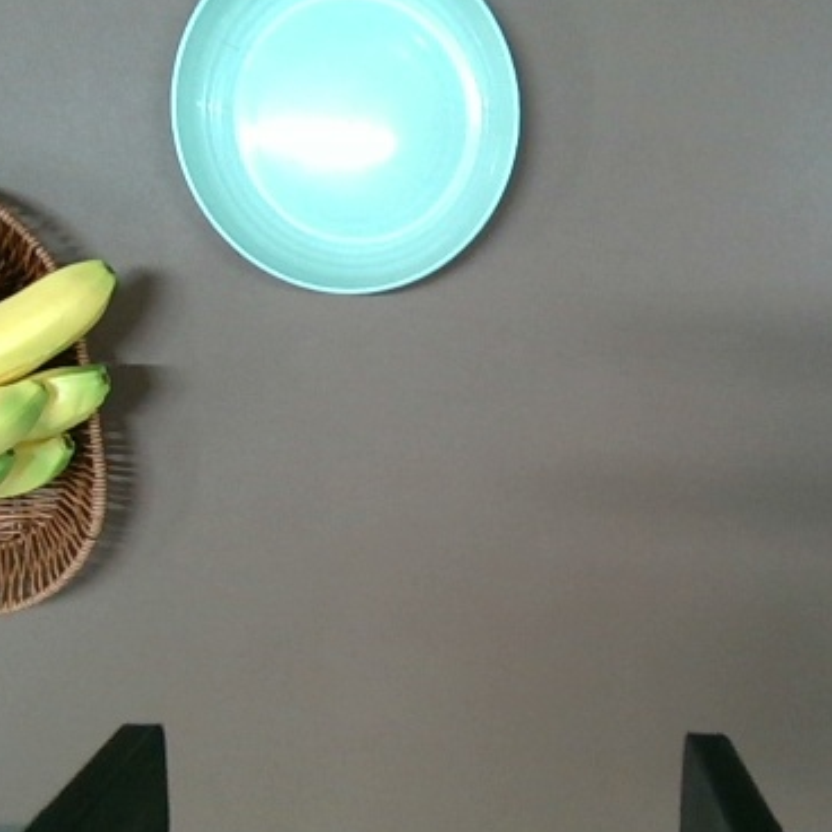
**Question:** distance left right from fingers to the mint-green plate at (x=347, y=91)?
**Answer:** 69 millimetres to the left to line up with the mint-green plate at (x=347, y=91).

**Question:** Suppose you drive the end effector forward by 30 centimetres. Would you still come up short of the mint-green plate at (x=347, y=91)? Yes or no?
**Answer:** Yes.

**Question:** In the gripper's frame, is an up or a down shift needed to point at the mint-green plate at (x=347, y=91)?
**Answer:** For pointing at the mint-green plate at (x=347, y=91), the required vertical shift in the gripper frame is up.

